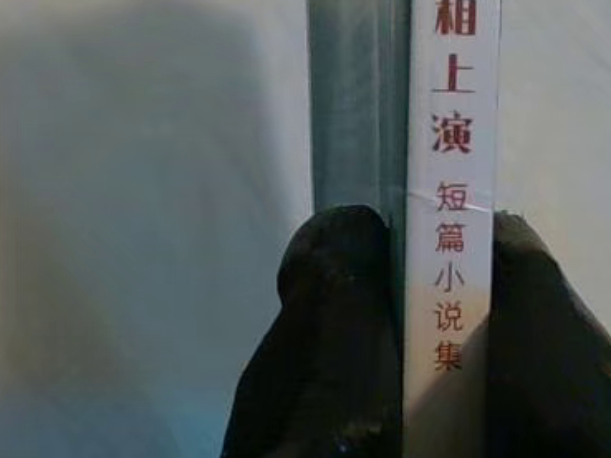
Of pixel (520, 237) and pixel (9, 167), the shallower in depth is pixel (520, 237).
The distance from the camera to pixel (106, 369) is 23cm.
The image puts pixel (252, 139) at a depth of 29cm.
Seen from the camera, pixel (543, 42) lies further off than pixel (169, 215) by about 21cm.
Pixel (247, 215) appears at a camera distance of 28cm.
